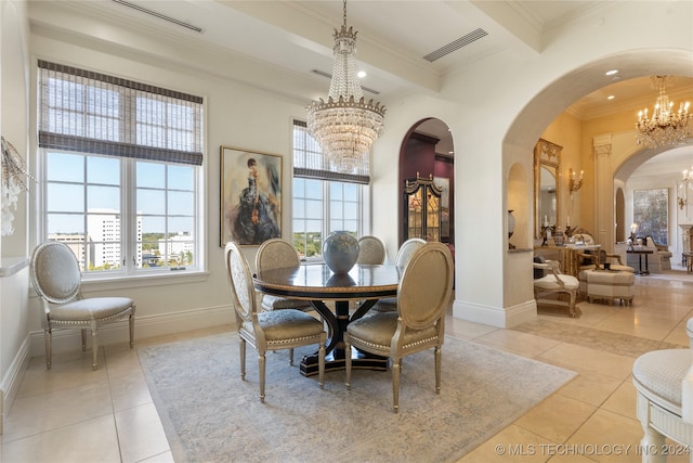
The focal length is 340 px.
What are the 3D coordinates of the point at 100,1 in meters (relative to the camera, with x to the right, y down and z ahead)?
(-2.33, -2.17, 3.20)

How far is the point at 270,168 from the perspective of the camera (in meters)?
4.62

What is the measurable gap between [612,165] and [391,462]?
7794 millimetres

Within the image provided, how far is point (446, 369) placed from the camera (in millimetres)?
2855

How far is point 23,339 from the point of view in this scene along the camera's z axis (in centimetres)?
290

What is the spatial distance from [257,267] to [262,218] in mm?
1211

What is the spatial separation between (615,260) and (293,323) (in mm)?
8159

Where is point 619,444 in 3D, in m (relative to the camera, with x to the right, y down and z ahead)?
(1.50, 1.16, 1.85)

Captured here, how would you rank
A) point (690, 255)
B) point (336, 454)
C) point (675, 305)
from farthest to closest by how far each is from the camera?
point (690, 255)
point (675, 305)
point (336, 454)

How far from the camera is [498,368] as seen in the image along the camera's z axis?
288cm

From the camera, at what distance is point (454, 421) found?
2074 mm

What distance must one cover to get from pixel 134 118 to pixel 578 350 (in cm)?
516

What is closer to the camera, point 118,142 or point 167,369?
point 167,369

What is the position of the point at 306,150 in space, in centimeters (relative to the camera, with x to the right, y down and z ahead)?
(-60, -122, 510)

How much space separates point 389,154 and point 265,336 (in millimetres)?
4012

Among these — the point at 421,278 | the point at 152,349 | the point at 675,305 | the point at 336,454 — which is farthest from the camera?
the point at 675,305

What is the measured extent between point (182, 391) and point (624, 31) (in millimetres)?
4949

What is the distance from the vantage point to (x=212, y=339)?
3.64 metres

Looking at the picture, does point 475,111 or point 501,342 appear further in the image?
point 475,111

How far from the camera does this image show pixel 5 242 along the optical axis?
9.14ft

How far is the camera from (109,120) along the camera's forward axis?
354 cm

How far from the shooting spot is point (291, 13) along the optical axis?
3.24 m

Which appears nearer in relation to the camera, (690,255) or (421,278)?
(421,278)
